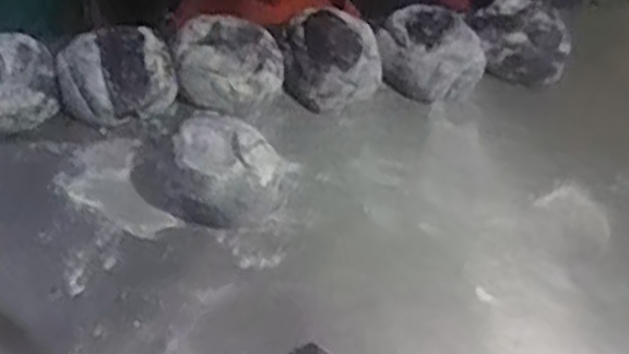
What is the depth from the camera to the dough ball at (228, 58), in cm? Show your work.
Edge pixels: (173, 64), (283, 64)
Real span parallel to the image plane ~ 11.7 cm
Apparent span = 283 - 173 = 110 px
Focal length ~ 840 px
Depth = focal length * real span / apparent span = 840 * 11.7 / 110 = 89.3 cm
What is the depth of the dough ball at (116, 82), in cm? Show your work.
Edge pixels: (57, 76), (176, 76)
Real span parallel to the image plane ~ 12.4 cm
Apparent span = 176 - 57 = 119 px
Depth = focal length * real span / apparent span = 840 * 12.4 / 119 = 87.5 cm
